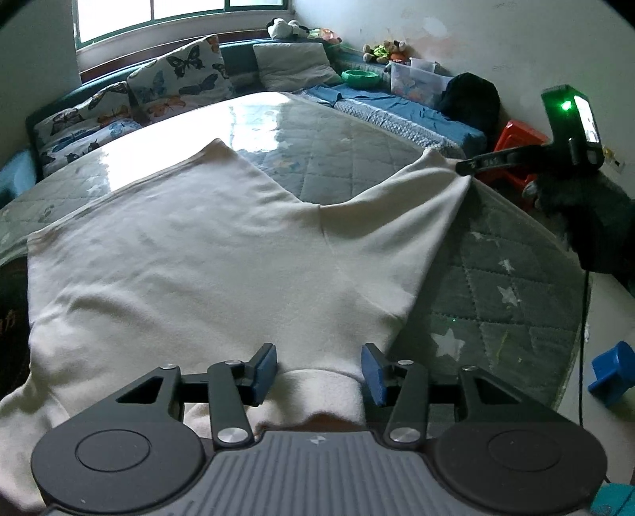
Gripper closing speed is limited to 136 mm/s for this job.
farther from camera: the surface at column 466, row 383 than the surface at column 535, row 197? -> no
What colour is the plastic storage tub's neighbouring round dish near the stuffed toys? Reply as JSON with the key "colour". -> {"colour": "green"}
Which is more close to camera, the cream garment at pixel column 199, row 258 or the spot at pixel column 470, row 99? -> cream garment
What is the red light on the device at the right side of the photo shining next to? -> The light is green, not red, and it shines next to a small lit screen.
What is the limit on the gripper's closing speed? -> The gripper's closing speed is limited to 136 mm/s.
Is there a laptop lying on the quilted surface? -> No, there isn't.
